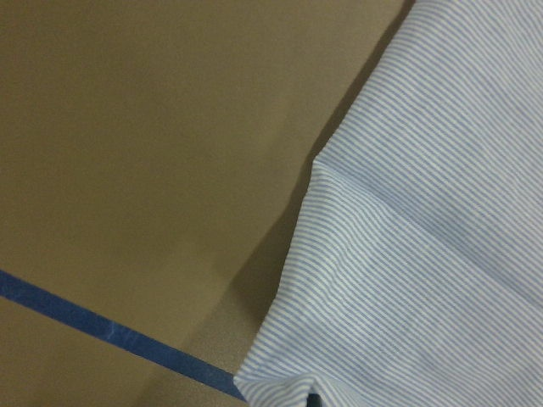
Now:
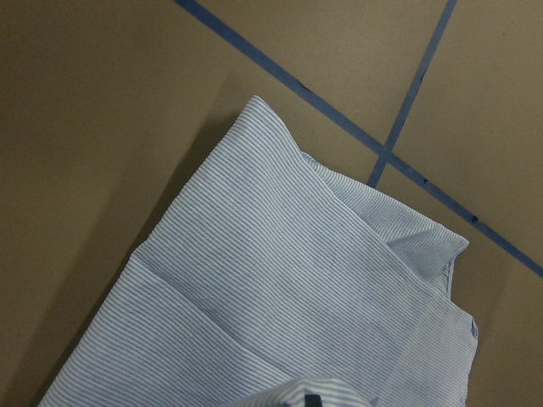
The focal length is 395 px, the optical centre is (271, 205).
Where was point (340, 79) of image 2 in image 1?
out of view
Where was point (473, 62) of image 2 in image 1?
out of view
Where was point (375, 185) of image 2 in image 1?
out of view
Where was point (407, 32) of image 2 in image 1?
out of view
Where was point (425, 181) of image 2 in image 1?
out of view
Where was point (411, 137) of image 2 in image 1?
out of view
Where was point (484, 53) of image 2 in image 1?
out of view
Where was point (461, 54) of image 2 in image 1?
out of view
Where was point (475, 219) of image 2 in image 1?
out of view
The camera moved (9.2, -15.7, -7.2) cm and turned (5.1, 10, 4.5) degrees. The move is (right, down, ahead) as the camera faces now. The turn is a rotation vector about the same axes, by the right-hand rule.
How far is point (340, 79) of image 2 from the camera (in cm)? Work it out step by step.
Match in image 1: out of view, so can't triangulate
Depth by eye: about 32.3 cm
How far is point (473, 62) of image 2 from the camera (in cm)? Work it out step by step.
Match in image 1: out of view, so can't triangulate
Depth by eye: about 38.5 cm
